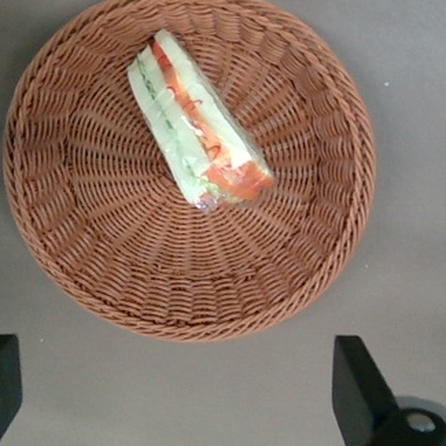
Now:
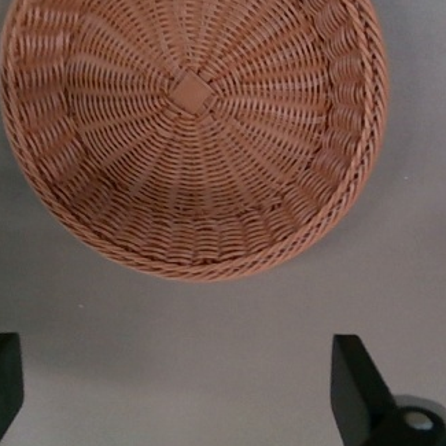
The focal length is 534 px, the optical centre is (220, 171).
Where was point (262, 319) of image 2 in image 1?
[216, 372]
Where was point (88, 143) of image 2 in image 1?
[79, 193]
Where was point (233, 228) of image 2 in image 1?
[207, 292]
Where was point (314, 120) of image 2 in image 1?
[298, 207]
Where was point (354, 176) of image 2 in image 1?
[329, 267]
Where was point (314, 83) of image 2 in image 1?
[304, 175]
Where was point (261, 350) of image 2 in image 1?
[210, 400]
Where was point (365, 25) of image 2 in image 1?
[362, 142]
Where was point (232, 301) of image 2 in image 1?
[191, 353]
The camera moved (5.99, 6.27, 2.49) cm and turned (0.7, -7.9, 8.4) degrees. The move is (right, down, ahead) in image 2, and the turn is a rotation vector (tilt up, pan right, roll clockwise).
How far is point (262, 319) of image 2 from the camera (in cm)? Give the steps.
In image 1: (216, 372)
Lens distortion: small
With the camera's turn undone = (216, 372) rotated by (-0.7, 7.9, -8.4) degrees = (320, 375)
Shift in x = 320 − 262 = 58 px
Pixels from centre = 320 − 220 = 100 px
Depth = (focal length × move right − pixels from centre × move ahead) / shift = (534 × 5.99 − 100 × 2.49) / 58 = (3198.66 − 249) / 58 = 2949.66 / 58 = 50.9 cm
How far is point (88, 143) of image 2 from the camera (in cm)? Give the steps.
In image 1: (79, 193)
Lens distortion: small
With the camera's turn undone = (79, 193) rotated by (-0.7, 7.9, -8.4) degrees = (160, 213)
Shift in x = 160 − 88 = 72 px
Pixels from centre = 160 − 220 = -60 px
Depth = (focal length × move right − pixels from centre × move ahead) / shift = (534 × 5.99 − (-60) × 2.49) / 72 = (3198.66 − (-149.4)) / 72 = 3348.06 / 72 = 46.5 cm
